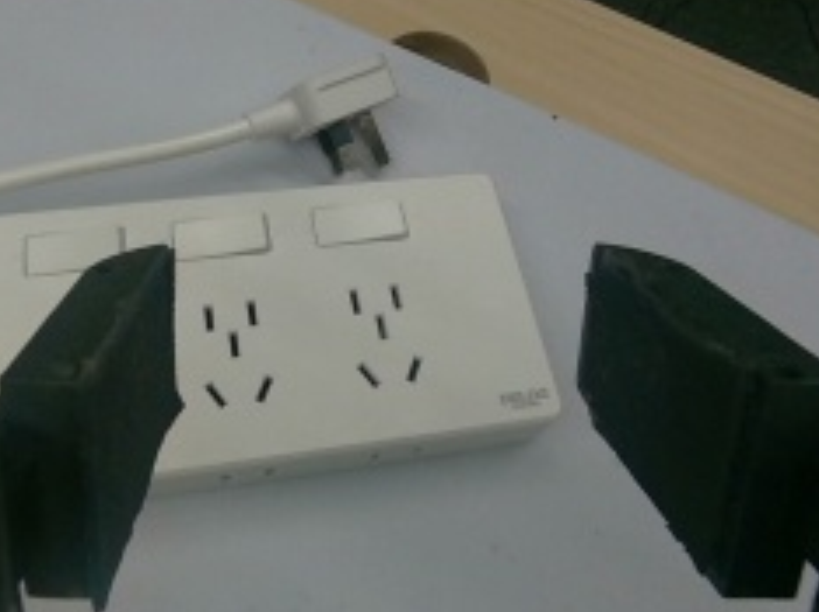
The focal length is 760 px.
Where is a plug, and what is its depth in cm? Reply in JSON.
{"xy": [323, 110], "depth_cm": 25.3}
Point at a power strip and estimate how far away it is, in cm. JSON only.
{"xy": [358, 347], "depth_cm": 22.3}
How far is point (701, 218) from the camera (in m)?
0.285
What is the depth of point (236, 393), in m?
0.214
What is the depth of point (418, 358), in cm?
22.3
